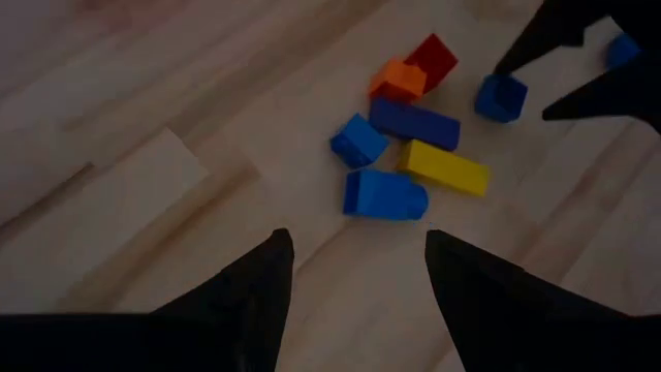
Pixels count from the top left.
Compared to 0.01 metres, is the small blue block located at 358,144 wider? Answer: yes
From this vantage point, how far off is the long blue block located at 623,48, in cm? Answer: 33.4 centimetres
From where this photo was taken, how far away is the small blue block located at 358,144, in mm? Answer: 235 millimetres
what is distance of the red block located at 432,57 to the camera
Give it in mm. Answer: 268 millimetres
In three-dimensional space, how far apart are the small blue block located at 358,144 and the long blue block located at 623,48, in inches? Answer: 12.3 inches
